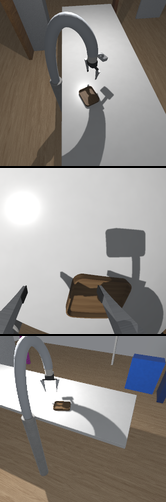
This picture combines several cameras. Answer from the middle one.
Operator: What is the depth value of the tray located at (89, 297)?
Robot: About 24 cm.
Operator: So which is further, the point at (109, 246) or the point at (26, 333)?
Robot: The point at (26, 333).
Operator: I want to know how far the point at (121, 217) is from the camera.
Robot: About 21 cm.
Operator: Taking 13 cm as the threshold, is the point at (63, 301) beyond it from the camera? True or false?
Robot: True.
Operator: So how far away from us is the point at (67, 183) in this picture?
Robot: About 17 cm.
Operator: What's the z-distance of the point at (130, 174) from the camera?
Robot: About 19 cm.
